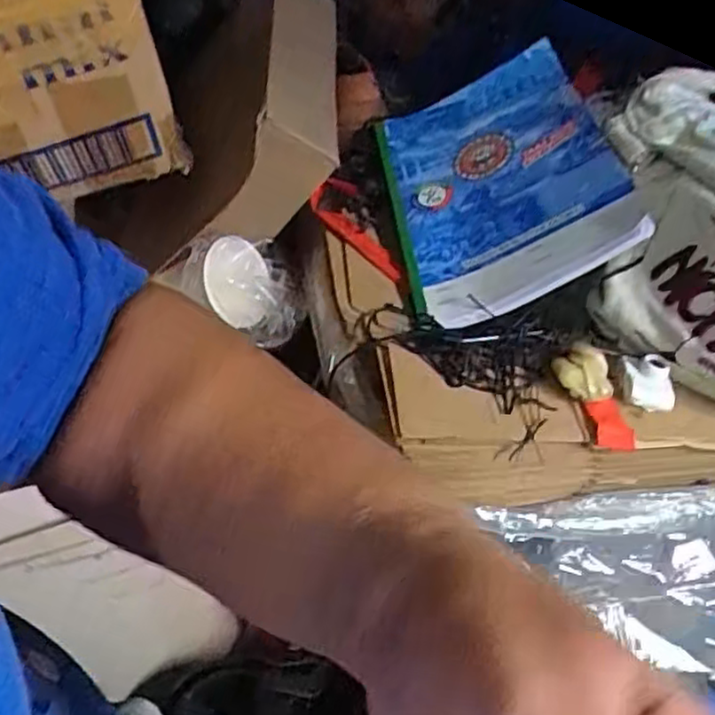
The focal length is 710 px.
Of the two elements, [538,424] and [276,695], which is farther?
[276,695]

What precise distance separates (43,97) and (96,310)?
23.5 cm

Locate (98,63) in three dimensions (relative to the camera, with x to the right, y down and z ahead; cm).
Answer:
(-15.5, -17.5, 42.3)

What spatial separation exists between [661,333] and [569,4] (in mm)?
237

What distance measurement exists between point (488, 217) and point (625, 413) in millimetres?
171

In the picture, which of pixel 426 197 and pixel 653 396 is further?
pixel 426 197

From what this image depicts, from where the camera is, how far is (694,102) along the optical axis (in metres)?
0.472

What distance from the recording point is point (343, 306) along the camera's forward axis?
51.0 centimetres

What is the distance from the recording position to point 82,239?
274mm

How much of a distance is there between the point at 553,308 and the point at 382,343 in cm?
11.8

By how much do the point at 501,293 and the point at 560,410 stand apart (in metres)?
0.088

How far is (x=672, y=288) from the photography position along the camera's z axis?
46.4cm

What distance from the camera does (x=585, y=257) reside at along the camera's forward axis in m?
0.468

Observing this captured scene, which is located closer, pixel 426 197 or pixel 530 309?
pixel 530 309

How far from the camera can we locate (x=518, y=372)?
46.9cm

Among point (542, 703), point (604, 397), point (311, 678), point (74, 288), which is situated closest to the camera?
point (542, 703)

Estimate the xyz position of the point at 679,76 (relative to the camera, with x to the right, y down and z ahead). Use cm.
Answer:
(22.1, -19.2, 48.5)

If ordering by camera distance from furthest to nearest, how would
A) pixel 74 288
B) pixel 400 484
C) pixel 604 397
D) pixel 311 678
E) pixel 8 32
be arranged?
pixel 311 678, pixel 604 397, pixel 8 32, pixel 74 288, pixel 400 484

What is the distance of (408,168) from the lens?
58.1cm

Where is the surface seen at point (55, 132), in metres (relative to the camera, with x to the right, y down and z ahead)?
(-0.188, -0.140, 0.442)

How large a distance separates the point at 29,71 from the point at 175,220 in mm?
158

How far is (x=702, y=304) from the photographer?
0.447 m

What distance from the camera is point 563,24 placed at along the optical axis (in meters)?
0.535
